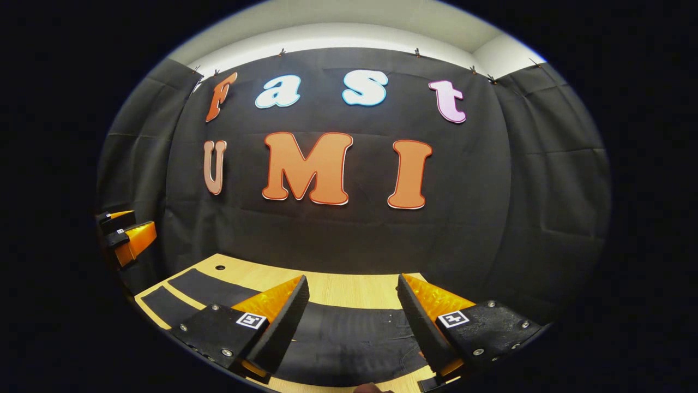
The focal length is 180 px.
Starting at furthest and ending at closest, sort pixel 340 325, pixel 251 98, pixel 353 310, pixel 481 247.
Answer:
pixel 481 247
pixel 251 98
pixel 353 310
pixel 340 325

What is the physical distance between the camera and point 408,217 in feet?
2.34

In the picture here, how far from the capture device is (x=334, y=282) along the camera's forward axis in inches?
26.78

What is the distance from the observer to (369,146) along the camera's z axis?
25.17 inches

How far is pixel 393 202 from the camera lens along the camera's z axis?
690 millimetres

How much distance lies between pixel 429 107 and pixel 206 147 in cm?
109.7

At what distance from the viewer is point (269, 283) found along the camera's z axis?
0.61 meters

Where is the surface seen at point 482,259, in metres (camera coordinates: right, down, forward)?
(0.715, 0.358, 0.693)

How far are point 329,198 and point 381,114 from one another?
17.28 inches

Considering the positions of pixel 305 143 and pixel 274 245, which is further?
pixel 274 245

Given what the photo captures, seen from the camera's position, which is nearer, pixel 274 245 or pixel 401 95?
pixel 401 95

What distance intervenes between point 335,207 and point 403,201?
27.8cm

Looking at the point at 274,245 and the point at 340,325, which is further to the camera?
the point at 274,245

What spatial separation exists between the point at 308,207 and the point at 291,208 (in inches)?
2.94

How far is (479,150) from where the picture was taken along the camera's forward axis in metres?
0.65

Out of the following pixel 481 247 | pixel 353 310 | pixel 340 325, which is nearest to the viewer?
pixel 340 325

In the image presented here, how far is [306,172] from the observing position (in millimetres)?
650

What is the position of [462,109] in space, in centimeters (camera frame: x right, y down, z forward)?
(54.6, -50.8, 61.2)

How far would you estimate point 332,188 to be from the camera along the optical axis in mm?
666

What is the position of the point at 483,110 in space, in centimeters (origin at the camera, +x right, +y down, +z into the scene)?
(70.9, -54.5, 59.8)

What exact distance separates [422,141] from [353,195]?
0.39 m

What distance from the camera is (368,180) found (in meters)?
0.67

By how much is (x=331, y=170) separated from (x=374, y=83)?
483mm
